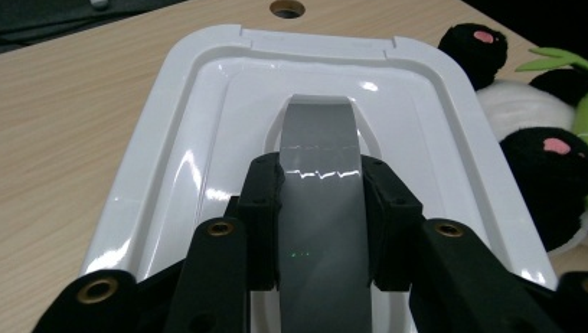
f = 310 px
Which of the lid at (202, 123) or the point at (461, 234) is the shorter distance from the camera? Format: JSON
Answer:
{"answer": "point at (461, 234)"}
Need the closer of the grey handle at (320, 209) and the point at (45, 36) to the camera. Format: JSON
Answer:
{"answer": "grey handle at (320, 209)"}
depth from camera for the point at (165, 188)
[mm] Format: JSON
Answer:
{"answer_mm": 121}
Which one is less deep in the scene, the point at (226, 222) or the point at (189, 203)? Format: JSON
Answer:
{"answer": "point at (226, 222)"}
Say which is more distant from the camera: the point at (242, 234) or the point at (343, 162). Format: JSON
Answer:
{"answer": "point at (343, 162)"}
